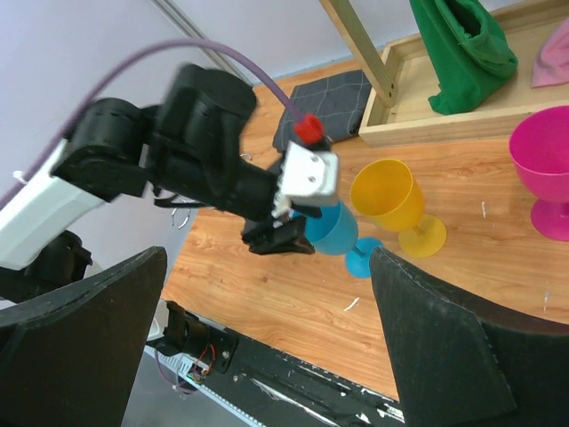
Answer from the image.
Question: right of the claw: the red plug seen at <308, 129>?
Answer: yes

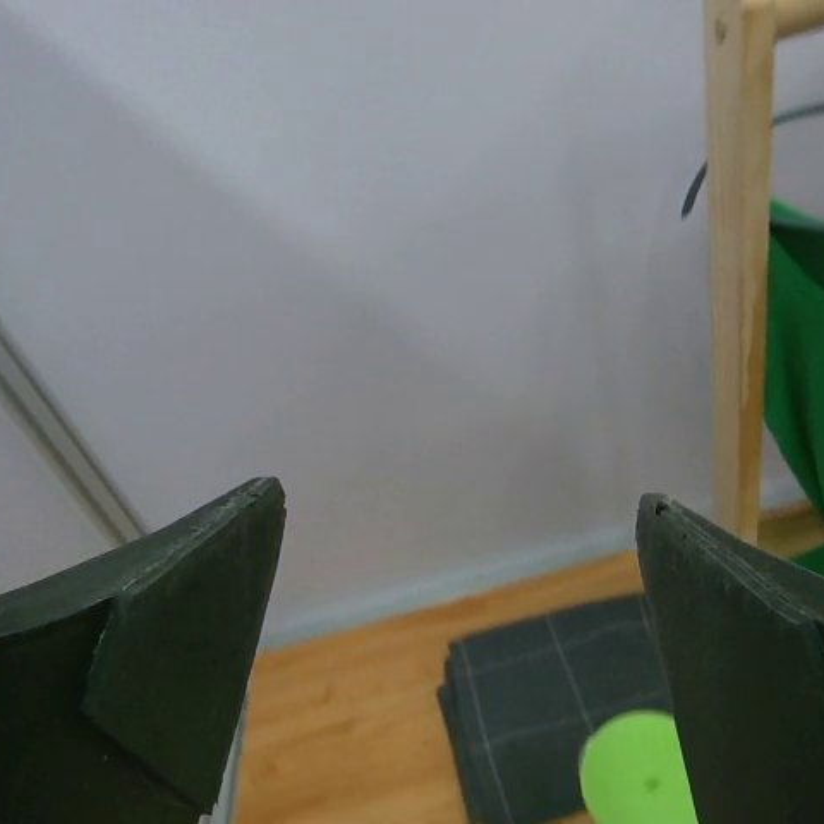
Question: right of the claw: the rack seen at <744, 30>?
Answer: yes

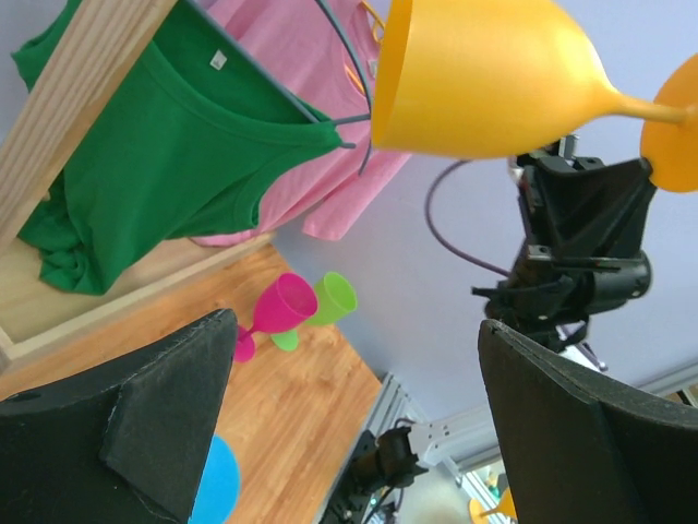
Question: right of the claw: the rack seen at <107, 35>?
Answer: no

